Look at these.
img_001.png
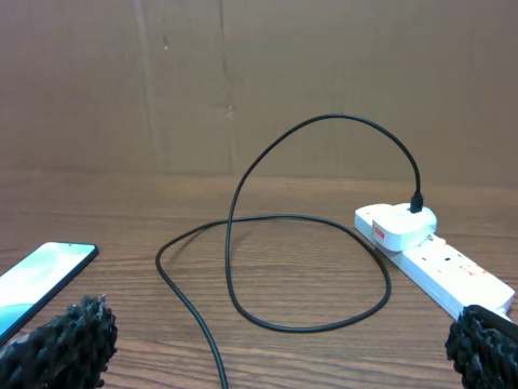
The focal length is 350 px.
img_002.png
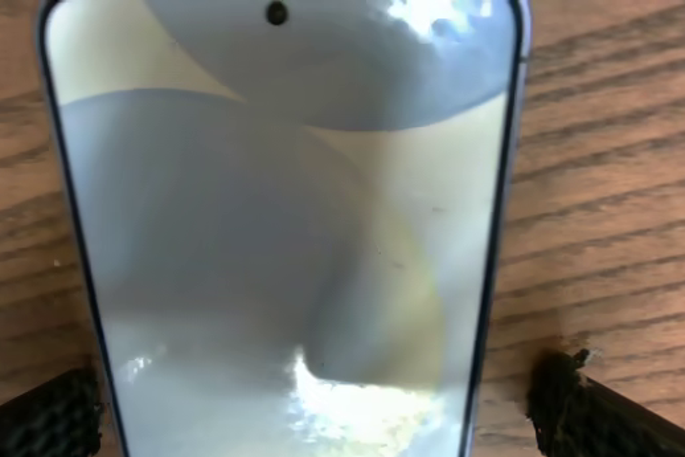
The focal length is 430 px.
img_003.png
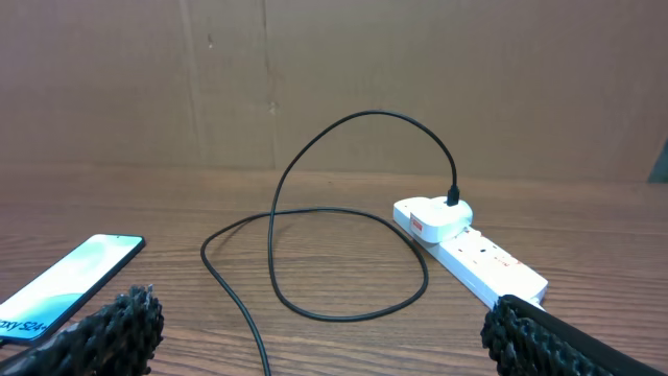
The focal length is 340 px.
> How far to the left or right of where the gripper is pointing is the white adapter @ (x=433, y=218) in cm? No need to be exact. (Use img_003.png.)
11cm to the right.
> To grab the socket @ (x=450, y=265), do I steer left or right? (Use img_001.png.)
Right.
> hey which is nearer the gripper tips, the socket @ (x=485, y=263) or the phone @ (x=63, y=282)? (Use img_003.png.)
The socket.
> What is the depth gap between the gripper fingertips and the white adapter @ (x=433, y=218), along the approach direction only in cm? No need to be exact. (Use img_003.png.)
26cm.
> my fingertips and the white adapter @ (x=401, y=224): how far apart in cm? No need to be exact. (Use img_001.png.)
32cm.
